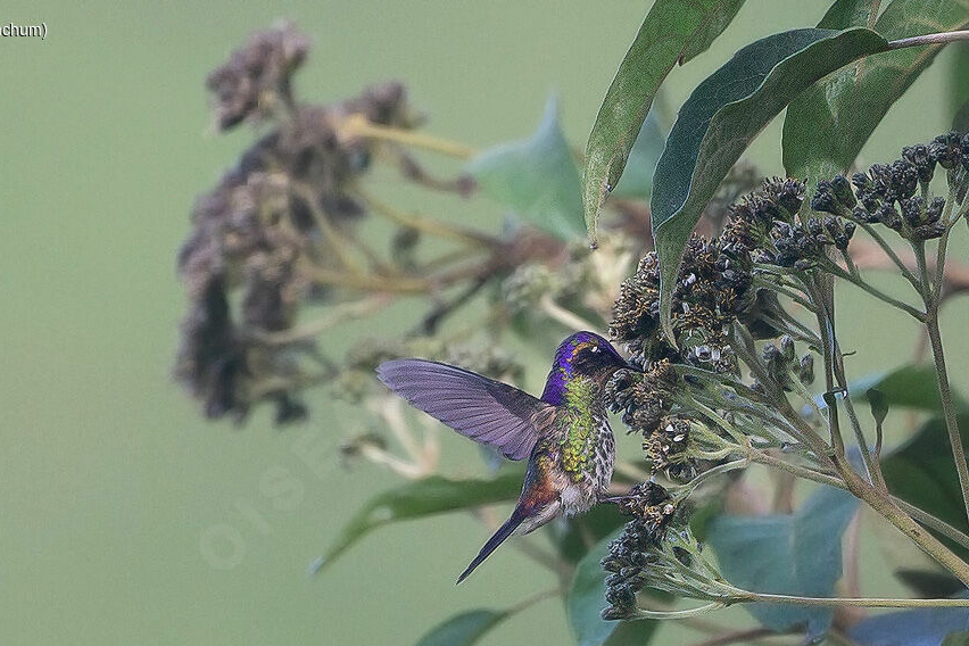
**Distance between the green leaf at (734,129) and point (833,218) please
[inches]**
1.9 in.

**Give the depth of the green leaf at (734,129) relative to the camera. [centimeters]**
46.6 cm.

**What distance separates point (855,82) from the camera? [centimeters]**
51.7 cm.

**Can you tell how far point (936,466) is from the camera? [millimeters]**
636 mm.

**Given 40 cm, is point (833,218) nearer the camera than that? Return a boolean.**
False

